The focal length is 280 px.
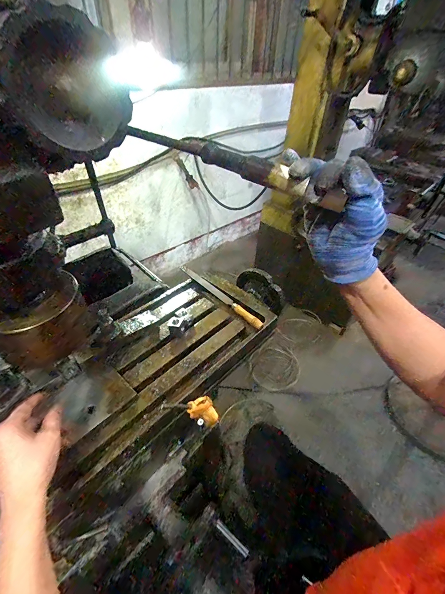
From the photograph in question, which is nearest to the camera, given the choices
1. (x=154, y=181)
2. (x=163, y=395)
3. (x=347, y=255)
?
(x=347, y=255)

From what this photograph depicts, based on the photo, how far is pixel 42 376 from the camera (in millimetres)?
447

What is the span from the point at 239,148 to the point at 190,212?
2.169 ft

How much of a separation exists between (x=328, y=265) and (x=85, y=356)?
42.7cm

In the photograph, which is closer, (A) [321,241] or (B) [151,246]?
(A) [321,241]

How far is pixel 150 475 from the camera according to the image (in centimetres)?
53.0

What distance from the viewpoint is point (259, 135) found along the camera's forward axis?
80.60 inches

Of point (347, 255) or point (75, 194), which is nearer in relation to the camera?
point (347, 255)

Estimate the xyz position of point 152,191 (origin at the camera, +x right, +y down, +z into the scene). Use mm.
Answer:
(-429, -641, 1731)

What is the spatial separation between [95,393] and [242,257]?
5.829 ft

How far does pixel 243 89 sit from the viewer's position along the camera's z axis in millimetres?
1743

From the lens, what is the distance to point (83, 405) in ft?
1.46

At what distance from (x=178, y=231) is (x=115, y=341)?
1570 mm

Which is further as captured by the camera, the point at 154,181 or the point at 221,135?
the point at 221,135

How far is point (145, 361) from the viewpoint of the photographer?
1.731 ft

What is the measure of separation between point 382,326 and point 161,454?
18.51 inches

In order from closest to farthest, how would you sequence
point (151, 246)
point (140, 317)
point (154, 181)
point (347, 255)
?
point (347, 255)
point (140, 317)
point (154, 181)
point (151, 246)

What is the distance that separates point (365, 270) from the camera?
11.39 inches

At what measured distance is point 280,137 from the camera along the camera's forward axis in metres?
2.08

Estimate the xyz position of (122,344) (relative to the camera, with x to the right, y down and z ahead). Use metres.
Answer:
(-0.189, 0.090, 0.533)

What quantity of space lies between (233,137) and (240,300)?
1.82 m

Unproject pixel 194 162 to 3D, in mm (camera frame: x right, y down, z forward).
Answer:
(-177, -860, 1813)

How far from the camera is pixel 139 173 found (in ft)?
5.30
